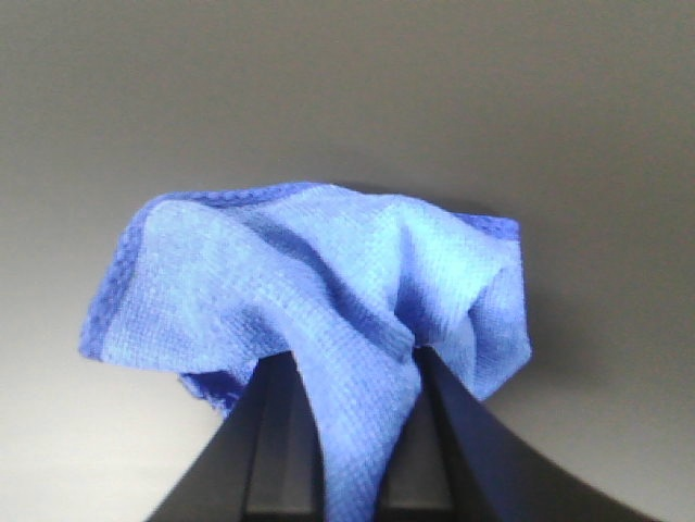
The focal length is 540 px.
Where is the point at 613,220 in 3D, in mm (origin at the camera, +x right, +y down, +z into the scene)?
(81, -7, 165)

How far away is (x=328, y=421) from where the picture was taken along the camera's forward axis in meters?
0.08

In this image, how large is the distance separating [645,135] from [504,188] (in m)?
0.05

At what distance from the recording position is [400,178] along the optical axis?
0.17 meters

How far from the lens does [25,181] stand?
0.18 metres

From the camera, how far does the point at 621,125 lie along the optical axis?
17.2 centimetres

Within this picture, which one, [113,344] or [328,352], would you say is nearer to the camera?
[328,352]

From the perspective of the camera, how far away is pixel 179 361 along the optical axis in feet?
0.36

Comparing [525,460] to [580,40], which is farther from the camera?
[580,40]

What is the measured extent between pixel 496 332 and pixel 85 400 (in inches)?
4.85

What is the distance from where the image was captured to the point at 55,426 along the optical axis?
0.16m

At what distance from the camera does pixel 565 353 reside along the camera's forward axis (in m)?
0.16

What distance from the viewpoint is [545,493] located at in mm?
64

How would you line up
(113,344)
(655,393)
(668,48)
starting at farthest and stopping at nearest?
(668,48) > (655,393) > (113,344)

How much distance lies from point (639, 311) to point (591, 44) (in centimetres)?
8.7

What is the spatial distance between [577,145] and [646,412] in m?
0.08

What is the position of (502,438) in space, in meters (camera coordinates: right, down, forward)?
(0.022, 0.028, 0.078)

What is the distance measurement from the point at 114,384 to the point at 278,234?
0.09 meters

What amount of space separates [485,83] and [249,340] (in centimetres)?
12.1

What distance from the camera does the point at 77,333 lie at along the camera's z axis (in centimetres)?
16.8

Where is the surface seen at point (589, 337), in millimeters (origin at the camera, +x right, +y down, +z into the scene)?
(70, 27, 159)

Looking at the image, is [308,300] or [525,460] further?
[308,300]

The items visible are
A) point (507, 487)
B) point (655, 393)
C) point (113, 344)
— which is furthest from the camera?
point (655, 393)
